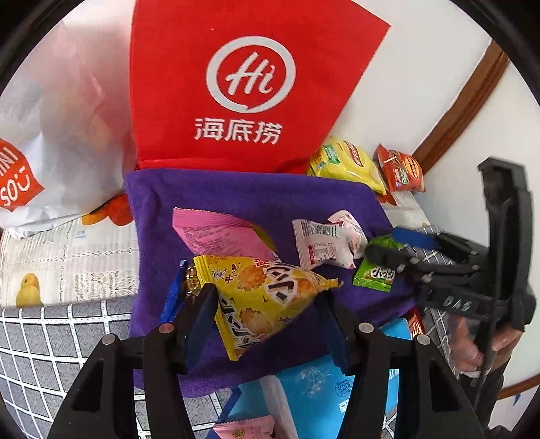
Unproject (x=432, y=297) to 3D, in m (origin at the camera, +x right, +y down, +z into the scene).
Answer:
(0.111, 0.042, 0.101)

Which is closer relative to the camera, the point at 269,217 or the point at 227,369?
the point at 227,369

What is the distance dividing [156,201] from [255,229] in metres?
0.111

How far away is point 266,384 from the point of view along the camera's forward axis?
143mm

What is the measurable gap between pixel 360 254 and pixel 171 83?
290mm

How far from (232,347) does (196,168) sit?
0.197m

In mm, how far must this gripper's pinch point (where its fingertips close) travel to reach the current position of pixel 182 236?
81

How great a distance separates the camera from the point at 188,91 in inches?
5.77

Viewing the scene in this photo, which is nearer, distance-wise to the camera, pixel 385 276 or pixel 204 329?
pixel 204 329

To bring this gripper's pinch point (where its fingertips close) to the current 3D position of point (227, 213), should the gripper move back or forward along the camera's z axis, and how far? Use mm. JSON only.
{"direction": "forward", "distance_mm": 107}

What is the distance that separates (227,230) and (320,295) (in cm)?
9.7

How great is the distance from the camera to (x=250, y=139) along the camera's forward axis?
21.6 cm

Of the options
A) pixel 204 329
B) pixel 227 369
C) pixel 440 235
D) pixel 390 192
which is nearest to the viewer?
pixel 204 329

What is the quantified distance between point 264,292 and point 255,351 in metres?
0.089

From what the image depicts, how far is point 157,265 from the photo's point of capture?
0.526 ft

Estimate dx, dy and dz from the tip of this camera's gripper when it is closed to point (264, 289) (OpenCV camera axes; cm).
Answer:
(0.0, -1.1, -4.0)

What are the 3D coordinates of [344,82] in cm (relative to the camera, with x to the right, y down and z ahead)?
(8.4, -16.1, 16.6)

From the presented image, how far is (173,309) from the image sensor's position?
12.5cm

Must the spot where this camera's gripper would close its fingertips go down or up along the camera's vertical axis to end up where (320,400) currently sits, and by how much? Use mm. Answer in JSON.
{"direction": "down", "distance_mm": 85}

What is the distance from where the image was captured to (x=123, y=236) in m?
0.194

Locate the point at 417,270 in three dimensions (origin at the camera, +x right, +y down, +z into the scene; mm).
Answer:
(109, 26, 119)

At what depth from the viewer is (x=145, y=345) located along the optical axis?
5.7 centimetres

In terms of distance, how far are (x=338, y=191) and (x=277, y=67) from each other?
0.662 ft

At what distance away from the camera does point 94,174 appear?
160mm

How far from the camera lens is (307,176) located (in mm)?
275

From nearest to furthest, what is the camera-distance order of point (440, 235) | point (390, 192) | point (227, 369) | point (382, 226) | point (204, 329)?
point (204, 329), point (227, 369), point (440, 235), point (382, 226), point (390, 192)

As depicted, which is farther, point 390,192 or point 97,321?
point 390,192
